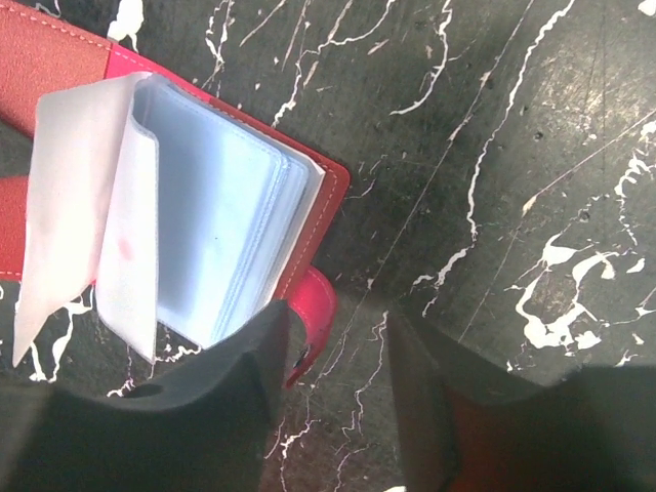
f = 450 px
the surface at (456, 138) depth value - 14.3cm
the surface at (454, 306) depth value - 16.3cm
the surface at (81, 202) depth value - 15.1cm
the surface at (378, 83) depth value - 14.5cm
